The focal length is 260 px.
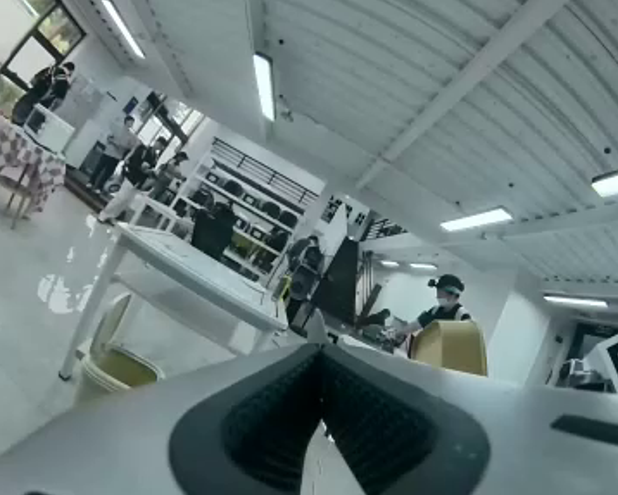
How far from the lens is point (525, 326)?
3950mm

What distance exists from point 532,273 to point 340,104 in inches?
182.92

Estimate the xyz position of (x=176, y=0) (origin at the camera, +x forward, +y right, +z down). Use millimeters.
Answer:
(2142, -1652, -2928)

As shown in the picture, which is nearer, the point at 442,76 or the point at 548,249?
the point at 442,76

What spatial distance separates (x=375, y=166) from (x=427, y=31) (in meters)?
2.310

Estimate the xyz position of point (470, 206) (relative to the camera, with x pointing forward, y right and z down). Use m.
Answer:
(3.485, 2.424, -0.581)

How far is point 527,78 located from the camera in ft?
4.327

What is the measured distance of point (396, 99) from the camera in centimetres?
233.4

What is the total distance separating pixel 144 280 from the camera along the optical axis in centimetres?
115.6

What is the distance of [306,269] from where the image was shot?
3.479m

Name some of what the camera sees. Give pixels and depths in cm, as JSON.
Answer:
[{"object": "container", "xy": [454, 345], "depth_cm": 24.8}, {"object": "trash bin", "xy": [119, 368], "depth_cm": 84.1}]

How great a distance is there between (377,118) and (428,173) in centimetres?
113.3

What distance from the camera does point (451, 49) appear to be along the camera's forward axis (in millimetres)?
1484

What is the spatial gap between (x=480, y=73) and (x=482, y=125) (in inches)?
29.71

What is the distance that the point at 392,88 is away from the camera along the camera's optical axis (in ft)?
7.268

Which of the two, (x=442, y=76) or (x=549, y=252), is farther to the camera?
(x=549, y=252)

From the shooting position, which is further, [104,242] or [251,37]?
[104,242]

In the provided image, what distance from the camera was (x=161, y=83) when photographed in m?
4.110
